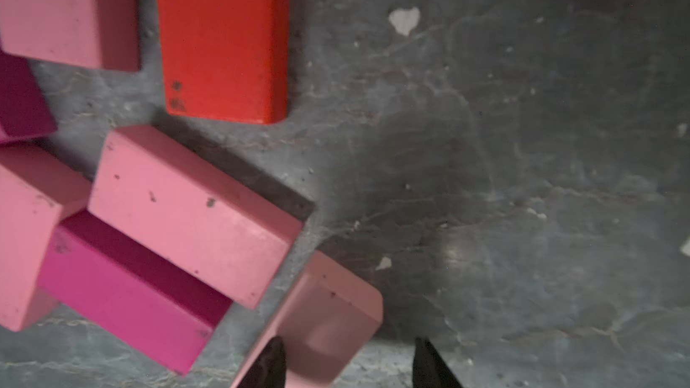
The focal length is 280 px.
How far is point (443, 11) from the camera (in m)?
0.081
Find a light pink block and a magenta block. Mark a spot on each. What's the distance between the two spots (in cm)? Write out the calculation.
Light pink block: pixel (331, 320), depth ~ 9.6 cm
Magenta block: pixel (131, 294), depth ~ 10.0 cm
Difference across the image ~ 7.2 cm
Depth difference = 10.0 - 9.6 = 0.4 cm
Distance = sqrt(difference across the image**2 + depth difference**2) = sqrt(7.2**2 + 0.4**2) = 7.2 cm
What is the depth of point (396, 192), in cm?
9.8
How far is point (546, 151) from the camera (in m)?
0.090
